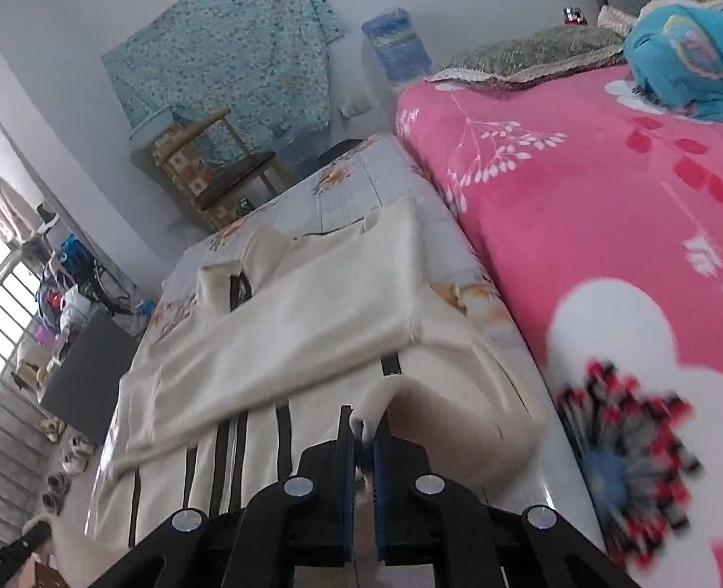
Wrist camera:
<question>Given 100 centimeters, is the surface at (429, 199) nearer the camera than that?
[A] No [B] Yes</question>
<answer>[B] Yes</answer>
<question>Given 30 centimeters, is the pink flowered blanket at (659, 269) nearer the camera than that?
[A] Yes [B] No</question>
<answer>[A] Yes</answer>
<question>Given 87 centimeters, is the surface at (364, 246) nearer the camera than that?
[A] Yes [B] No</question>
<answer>[A] Yes</answer>
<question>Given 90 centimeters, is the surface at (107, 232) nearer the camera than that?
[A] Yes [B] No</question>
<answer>[B] No</answer>
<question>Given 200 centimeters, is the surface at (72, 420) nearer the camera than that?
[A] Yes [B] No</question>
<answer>[A] Yes</answer>
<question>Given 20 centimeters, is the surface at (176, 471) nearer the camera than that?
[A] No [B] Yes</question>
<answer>[A] No</answer>
